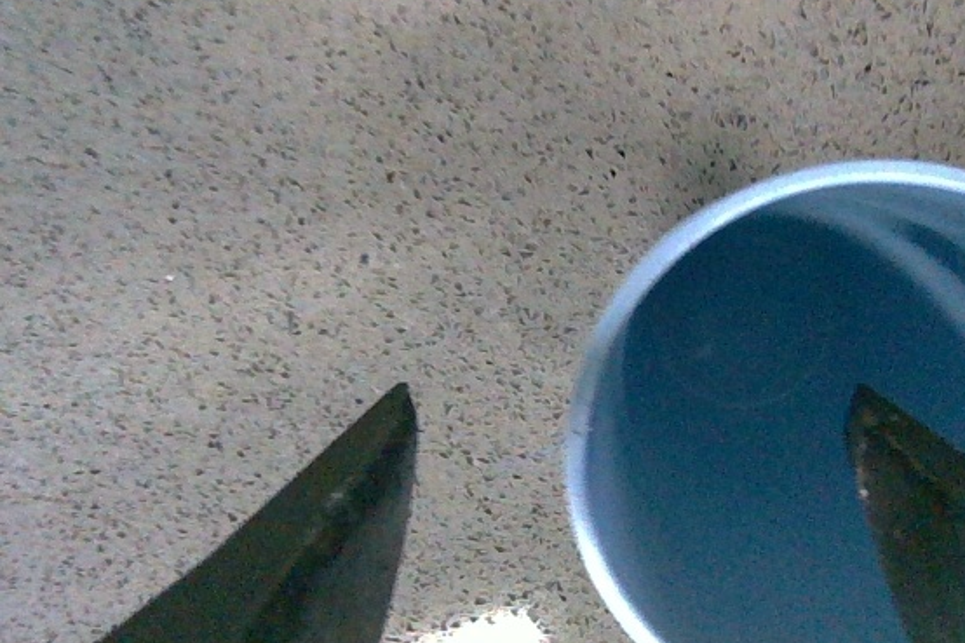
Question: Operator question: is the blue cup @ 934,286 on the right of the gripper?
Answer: Yes.

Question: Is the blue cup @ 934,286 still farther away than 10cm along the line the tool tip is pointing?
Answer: No.

